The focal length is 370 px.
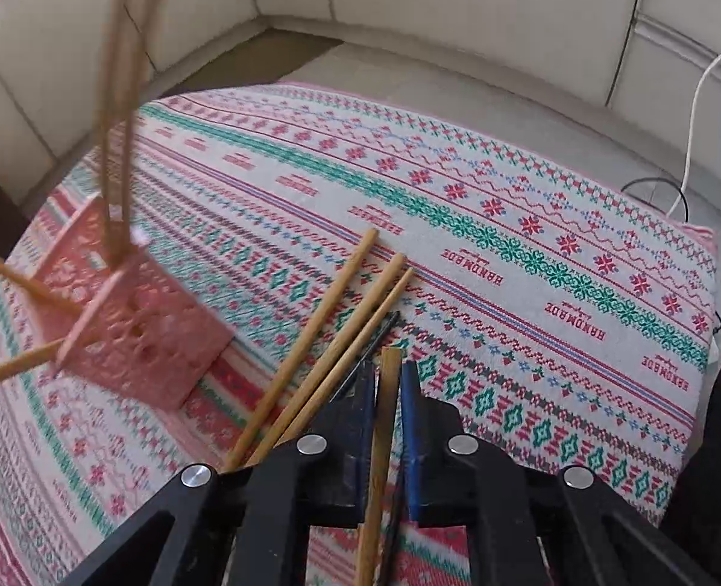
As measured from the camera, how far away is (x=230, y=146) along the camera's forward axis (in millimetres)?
312

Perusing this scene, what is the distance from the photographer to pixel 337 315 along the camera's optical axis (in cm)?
21.7

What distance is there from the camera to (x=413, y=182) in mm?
256

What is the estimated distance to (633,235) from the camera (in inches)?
8.17

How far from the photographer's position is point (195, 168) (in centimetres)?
30.7

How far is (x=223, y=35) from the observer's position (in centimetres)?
95.5

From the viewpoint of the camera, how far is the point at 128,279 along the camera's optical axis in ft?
0.429

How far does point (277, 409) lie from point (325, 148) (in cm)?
20.4

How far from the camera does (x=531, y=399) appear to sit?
0.577 feet

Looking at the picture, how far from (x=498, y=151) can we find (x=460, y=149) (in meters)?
0.030

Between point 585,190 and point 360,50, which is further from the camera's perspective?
point 360,50

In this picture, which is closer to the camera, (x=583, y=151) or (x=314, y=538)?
(x=314, y=538)

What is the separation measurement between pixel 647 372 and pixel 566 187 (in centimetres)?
14.4

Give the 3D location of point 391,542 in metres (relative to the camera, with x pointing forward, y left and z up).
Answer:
(0.154, -0.013, -0.124)

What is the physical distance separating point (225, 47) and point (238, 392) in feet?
4.087

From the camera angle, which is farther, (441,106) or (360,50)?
(360,50)

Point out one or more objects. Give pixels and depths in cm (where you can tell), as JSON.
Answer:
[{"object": "pink holder", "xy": [143, 322], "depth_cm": 14.8}, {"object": "single wooden chopstick", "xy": [381, 466]}, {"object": "patterned tablecloth", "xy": [541, 262], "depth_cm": 21.2}]

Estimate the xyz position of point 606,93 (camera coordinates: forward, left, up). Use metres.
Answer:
(0.496, -0.443, 0.365)
